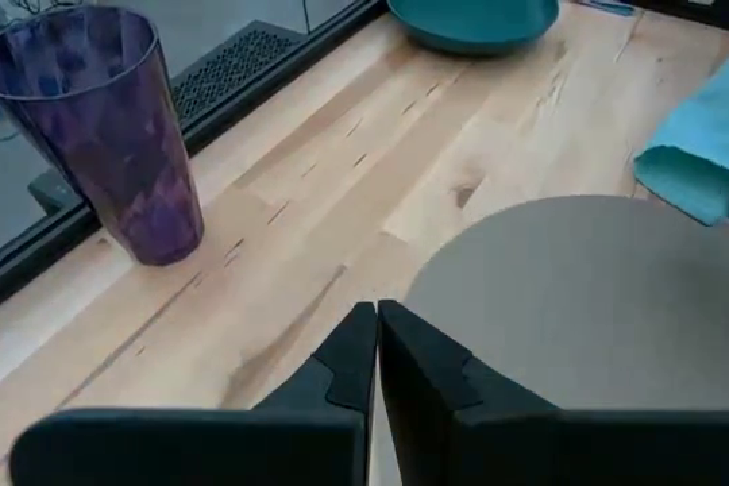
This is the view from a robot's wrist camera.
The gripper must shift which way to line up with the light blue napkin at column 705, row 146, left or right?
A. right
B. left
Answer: A
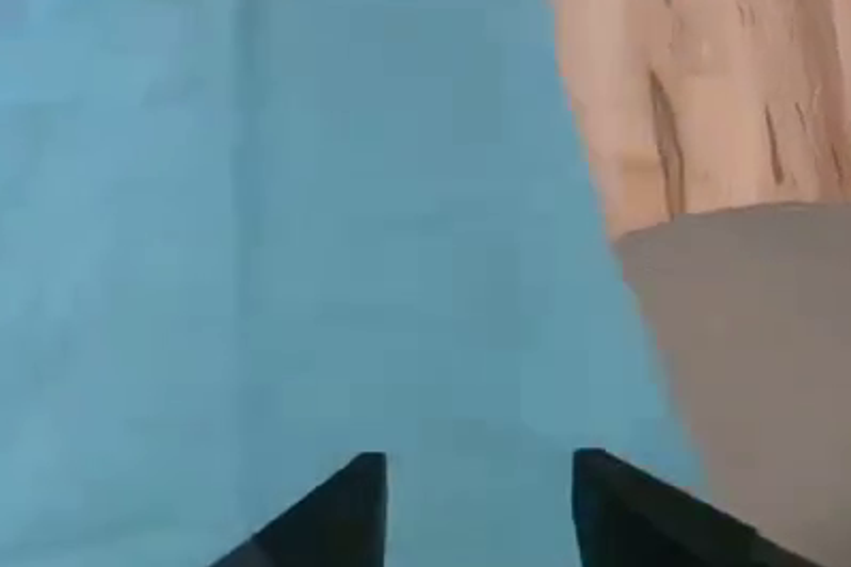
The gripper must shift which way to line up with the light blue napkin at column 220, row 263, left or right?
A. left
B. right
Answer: A
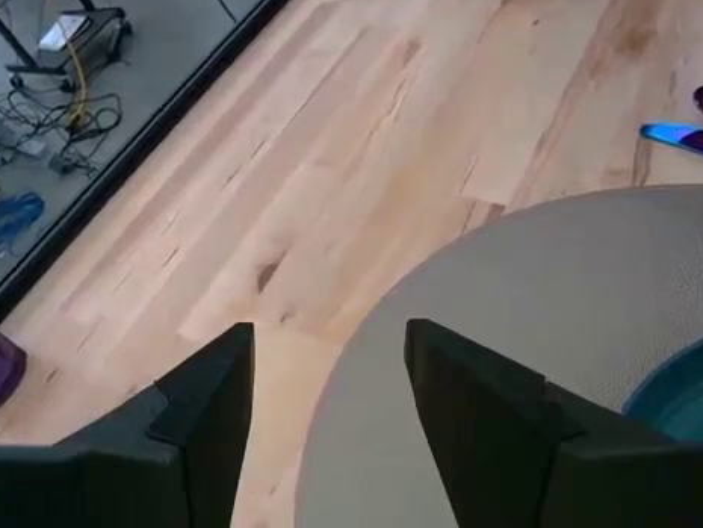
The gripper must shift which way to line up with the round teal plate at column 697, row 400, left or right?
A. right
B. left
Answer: A
